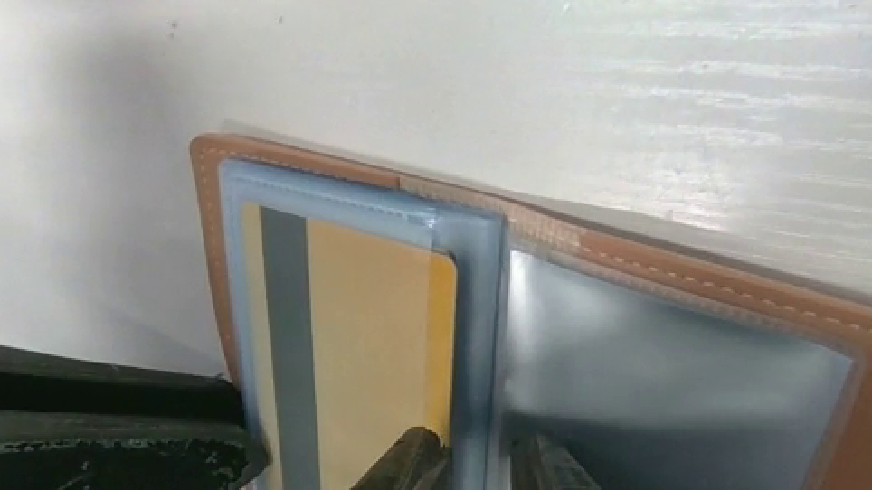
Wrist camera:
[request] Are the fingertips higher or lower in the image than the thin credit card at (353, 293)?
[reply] lower
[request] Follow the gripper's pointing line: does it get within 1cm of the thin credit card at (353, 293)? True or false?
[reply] false
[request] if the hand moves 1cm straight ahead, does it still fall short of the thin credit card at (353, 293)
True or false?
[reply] true
